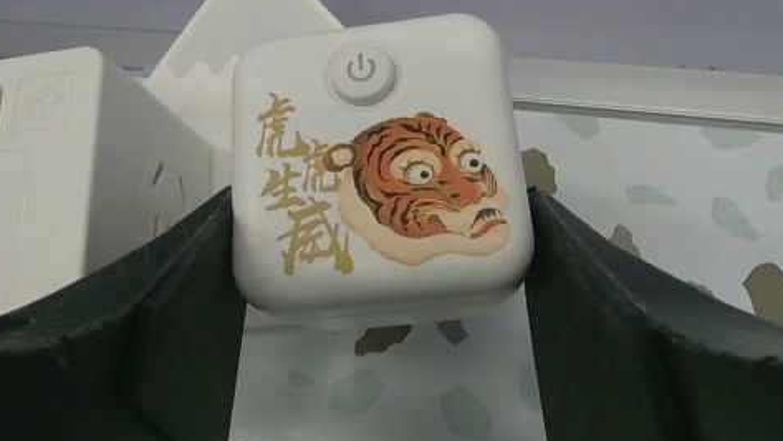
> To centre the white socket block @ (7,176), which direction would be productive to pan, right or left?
left
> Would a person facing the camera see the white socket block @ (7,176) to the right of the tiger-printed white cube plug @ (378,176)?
yes
